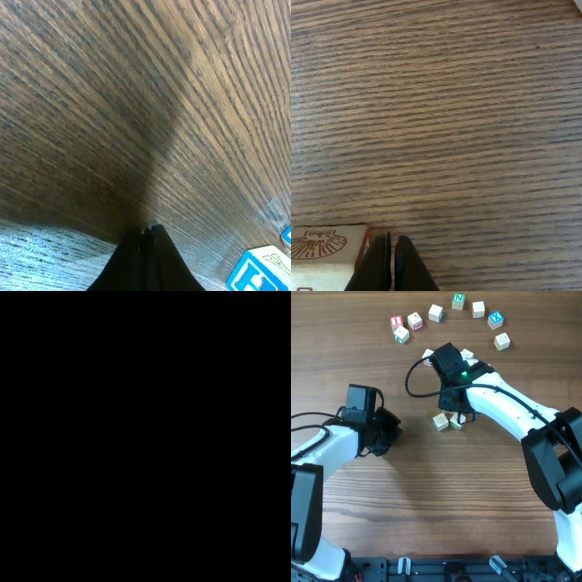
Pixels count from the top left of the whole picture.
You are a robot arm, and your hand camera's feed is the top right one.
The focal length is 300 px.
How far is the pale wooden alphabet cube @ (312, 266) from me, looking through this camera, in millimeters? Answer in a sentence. From where the picture was taken, the pale wooden alphabet cube @ (312, 266) is about 82 millimeters away.
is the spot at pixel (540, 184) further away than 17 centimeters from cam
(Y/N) N
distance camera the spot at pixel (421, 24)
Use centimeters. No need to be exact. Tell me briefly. The depth of the spot at pixel (421, 24) is 10 centimeters.
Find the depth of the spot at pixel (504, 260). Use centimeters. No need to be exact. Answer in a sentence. The range from the camera to the spot at pixel (504, 260) is 12 centimeters.
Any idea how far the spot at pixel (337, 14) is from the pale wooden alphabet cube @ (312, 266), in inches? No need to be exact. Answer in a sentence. The Euclidean distance from the spot at pixel (337, 14) to the pale wooden alphabet cube @ (312, 266) measures 3 inches.
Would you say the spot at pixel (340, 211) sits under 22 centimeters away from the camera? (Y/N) Y
